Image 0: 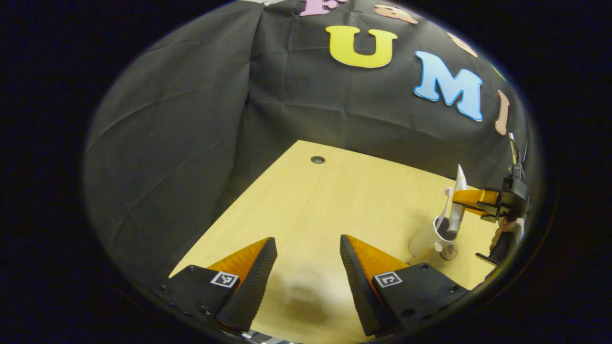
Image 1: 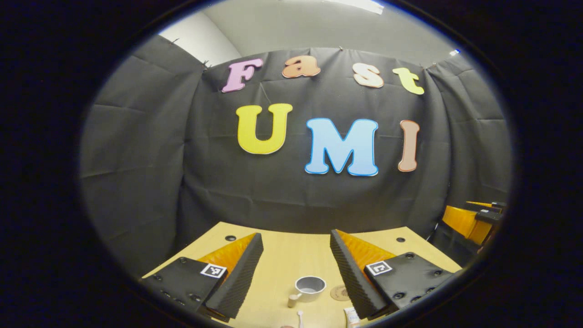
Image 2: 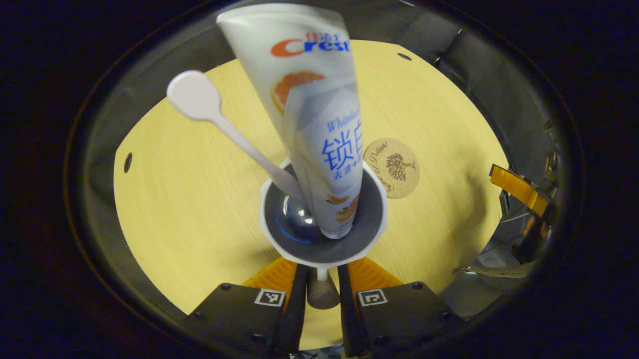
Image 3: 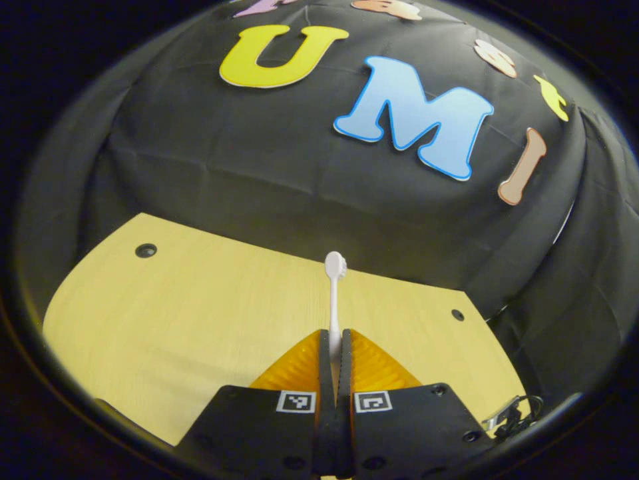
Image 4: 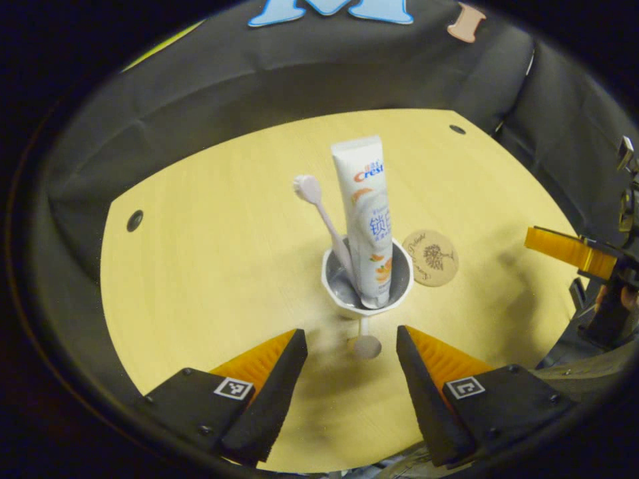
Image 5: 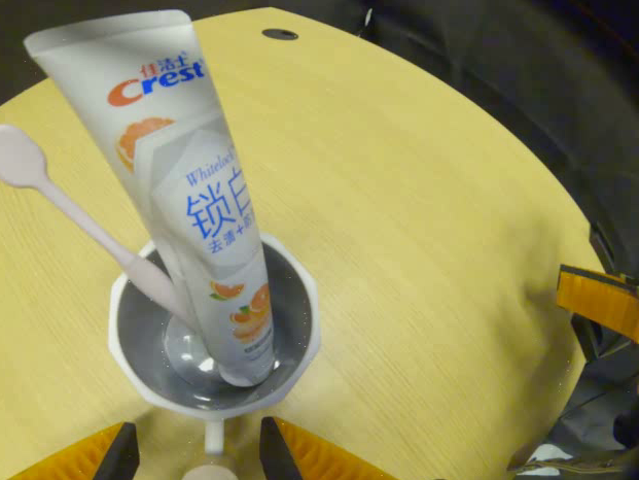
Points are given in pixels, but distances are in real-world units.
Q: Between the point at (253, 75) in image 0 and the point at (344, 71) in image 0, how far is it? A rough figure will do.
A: About 22 inches, straight-line.
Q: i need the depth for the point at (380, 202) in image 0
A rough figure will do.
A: 16 inches.
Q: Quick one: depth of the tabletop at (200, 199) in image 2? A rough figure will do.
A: The tabletop at (200, 199) in image 2 sits about 6 inches away.
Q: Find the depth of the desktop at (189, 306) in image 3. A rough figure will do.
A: 12 inches.
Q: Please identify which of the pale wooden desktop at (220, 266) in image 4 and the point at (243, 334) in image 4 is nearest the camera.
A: The point at (243, 334) in image 4, I think.
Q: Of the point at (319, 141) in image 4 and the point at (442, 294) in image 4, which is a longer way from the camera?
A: The point at (319, 141) in image 4 is further away.
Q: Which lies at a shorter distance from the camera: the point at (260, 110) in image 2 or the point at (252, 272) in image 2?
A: The point at (252, 272) in image 2 is nearer the lens.
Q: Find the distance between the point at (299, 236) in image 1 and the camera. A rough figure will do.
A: It's about 26 inches away.
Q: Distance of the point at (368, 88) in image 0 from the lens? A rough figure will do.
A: Depth: 22 inches.
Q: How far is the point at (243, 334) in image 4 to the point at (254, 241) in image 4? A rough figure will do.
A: The distance is about 6 inches.
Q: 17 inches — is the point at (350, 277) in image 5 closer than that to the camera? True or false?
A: True.
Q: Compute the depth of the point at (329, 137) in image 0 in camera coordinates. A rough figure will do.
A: Approximately 31 inches.
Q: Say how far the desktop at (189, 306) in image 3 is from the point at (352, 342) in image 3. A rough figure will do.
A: Best guess: 13 inches.
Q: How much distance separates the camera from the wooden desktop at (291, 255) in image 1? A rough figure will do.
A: About 19 inches.
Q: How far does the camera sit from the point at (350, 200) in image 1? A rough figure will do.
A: Depth: 28 inches.
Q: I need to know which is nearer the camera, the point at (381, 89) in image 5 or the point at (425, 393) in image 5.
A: The point at (425, 393) in image 5 is closest.
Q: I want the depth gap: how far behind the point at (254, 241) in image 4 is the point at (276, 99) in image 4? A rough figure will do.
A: It's 5 inches farther away.
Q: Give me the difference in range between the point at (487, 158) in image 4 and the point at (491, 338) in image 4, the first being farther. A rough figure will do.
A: 7 inches behind.
